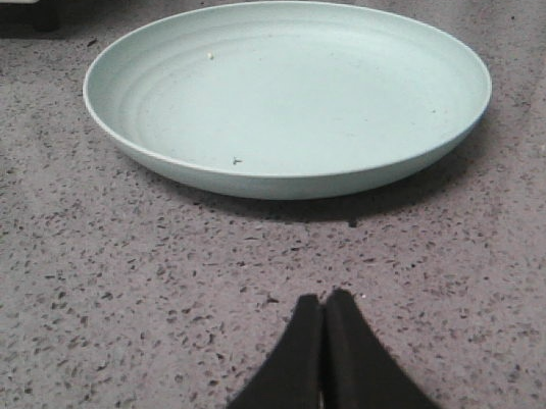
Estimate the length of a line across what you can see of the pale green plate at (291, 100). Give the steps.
Real size ≈ 18.2 cm
Opposite edges: (85, 99), (488, 99)
Apparent size = 488 - 85 = 403 px
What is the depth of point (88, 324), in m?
0.161
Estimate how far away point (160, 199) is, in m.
0.213
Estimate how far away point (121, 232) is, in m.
0.196
